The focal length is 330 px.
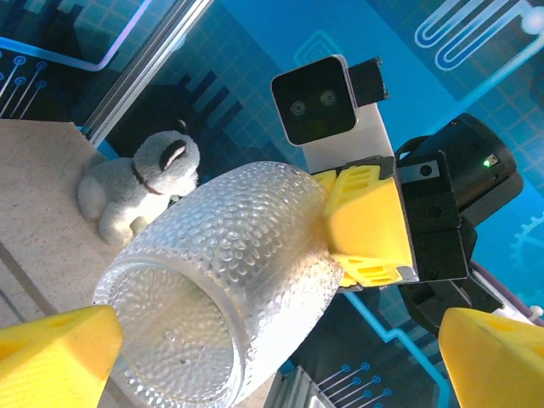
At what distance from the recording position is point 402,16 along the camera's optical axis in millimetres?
574

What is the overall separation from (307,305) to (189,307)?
3.4 centimetres

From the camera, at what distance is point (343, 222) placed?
4.43 inches

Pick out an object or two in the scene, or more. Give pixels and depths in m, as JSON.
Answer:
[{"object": "grey-white plush animal", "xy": [140, 182], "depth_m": 0.558}]

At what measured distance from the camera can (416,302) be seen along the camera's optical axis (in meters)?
0.246

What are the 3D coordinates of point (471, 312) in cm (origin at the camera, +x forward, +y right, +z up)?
(8.5, 5.2, -2.8)

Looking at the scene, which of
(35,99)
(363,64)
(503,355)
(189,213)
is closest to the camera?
(503,355)

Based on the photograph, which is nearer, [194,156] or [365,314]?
[194,156]

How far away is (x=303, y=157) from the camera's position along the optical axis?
677 millimetres

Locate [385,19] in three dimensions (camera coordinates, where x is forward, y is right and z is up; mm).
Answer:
(582, 202, 328)

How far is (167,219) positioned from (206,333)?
0.113 feet

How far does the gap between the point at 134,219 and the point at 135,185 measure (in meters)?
0.075

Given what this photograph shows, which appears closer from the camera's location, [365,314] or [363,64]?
[363,64]

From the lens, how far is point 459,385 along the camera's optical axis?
3.31 inches

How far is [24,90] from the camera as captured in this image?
57.4 cm

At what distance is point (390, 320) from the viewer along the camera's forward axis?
68.4 centimetres

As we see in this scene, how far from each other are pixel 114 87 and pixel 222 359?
2.541 feet

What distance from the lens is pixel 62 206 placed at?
558mm
